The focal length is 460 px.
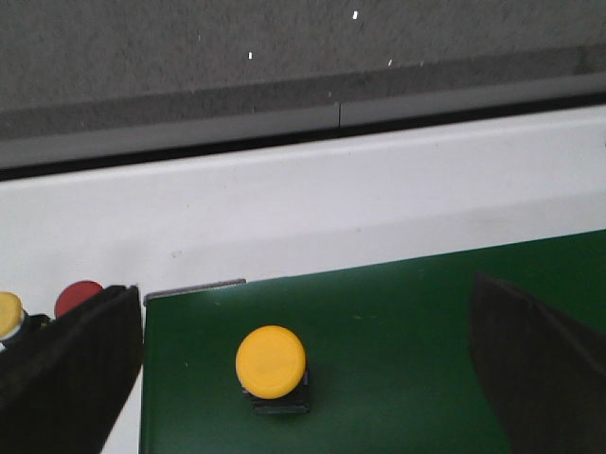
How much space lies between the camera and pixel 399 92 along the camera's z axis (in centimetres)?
47.6

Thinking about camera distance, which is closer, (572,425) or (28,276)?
(572,425)

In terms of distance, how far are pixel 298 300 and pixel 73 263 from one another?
0.801 ft

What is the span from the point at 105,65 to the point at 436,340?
39.9 centimetres

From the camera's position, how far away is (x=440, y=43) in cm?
45.6

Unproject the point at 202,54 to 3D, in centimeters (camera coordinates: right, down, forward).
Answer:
(-10.2, -15.2, 46.9)

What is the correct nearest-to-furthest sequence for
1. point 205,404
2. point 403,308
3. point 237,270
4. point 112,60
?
point 205,404 → point 403,308 → point 237,270 → point 112,60

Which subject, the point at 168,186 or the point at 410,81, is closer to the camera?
the point at 410,81

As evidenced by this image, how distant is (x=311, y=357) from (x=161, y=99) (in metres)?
0.281

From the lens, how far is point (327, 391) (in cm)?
31.3

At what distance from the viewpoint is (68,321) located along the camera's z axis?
7.8 centimetres

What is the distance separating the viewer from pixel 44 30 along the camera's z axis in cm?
50.3

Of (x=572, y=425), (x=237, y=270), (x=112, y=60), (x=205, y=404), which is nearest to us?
(x=572, y=425)

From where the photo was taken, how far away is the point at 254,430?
0.302 m

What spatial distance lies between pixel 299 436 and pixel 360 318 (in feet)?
0.289

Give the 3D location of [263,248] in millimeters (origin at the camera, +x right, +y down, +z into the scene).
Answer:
(-39, 41, 450)

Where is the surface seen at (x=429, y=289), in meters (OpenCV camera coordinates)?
(0.093, 0.062, 0.346)

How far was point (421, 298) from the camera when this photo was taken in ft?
1.124

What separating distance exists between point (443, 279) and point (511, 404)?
0.275 meters

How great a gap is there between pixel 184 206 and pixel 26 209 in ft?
0.553

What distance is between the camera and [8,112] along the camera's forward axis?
442mm

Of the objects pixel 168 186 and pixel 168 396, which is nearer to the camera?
pixel 168 396

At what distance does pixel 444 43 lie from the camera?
0.455 meters
